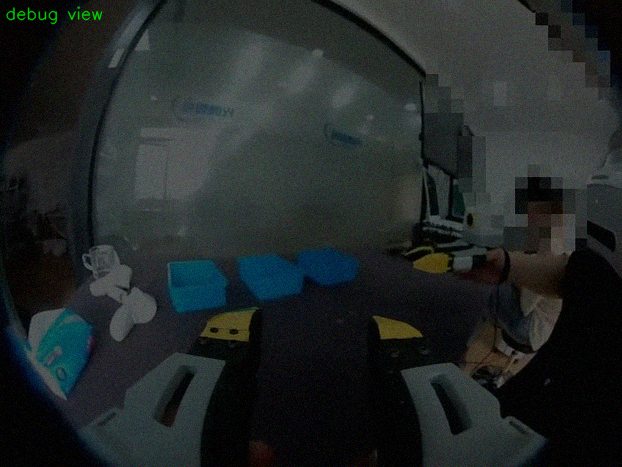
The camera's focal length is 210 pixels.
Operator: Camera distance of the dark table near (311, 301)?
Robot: roughly 44 cm
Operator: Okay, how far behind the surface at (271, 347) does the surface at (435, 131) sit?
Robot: roughly 47 cm
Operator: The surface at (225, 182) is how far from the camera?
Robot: roughly 66 cm
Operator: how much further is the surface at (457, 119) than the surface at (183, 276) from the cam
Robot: roughly 50 cm
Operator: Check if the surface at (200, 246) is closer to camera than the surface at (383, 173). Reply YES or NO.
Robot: YES
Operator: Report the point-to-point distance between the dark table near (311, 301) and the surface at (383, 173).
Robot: roughly 88 cm
